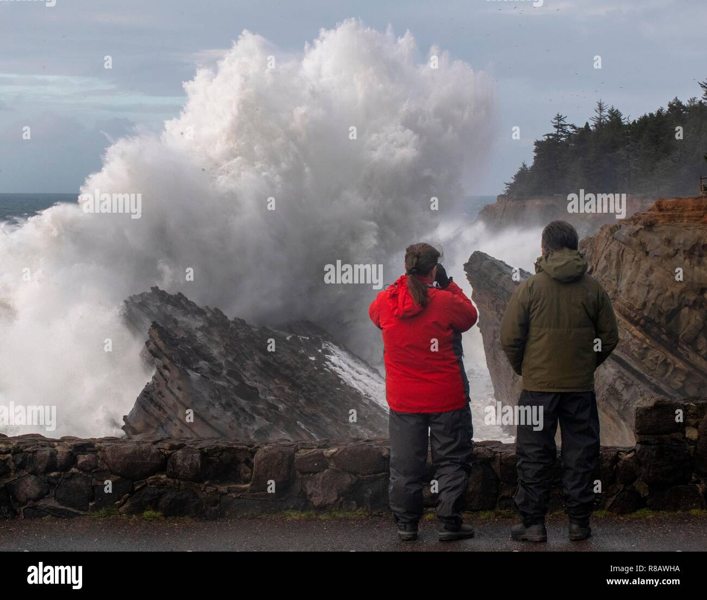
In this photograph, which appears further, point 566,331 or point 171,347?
point 171,347

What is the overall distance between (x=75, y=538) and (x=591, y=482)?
3.29 metres

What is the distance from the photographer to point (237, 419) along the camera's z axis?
15828 mm

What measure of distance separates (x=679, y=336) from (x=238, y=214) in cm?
2050

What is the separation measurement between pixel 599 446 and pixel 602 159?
60.4 metres

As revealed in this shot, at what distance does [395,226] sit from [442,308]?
127ft

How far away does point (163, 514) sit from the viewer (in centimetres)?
533

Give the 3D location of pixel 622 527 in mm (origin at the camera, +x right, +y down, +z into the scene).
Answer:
(1736, 1468, 5008)

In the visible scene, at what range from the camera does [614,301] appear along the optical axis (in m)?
21.5

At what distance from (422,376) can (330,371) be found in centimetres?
1870

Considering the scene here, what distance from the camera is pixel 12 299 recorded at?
90.7 feet

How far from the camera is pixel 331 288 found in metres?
38.1

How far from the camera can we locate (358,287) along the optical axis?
39812 mm

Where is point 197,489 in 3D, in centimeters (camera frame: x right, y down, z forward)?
(-108, 132, 539)

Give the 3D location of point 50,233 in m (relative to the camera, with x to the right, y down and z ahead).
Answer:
(-11.35, -2.48, 29.03)

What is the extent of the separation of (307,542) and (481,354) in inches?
1449

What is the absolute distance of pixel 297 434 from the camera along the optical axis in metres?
16.6

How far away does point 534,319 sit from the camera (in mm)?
4742

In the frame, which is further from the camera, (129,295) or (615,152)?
(615,152)

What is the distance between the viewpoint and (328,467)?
17.7 feet
